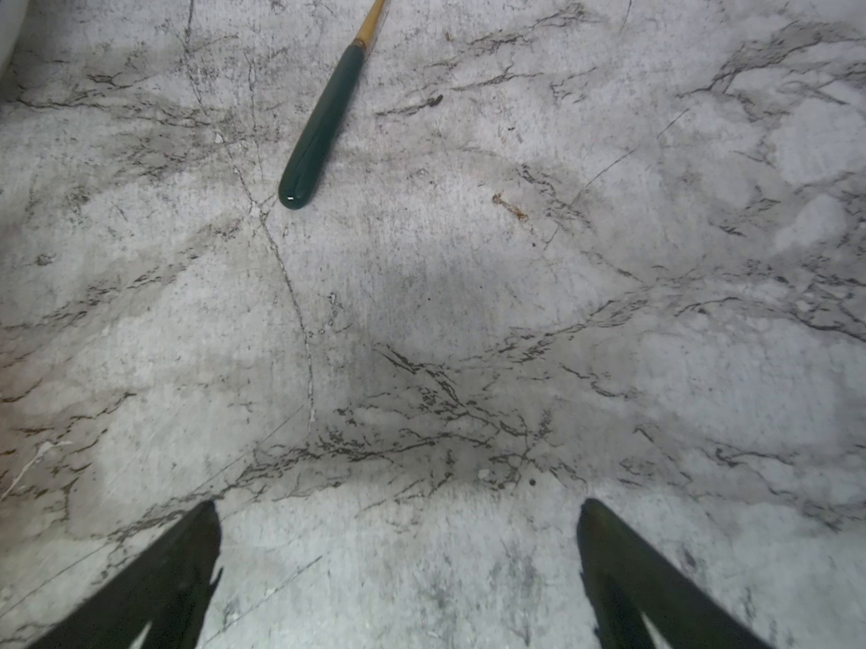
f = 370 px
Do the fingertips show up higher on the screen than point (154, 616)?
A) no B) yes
B

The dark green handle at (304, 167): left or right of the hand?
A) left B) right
A

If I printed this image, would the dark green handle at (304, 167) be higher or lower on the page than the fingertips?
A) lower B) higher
B

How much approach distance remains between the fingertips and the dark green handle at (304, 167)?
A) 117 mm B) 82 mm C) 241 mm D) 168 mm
A

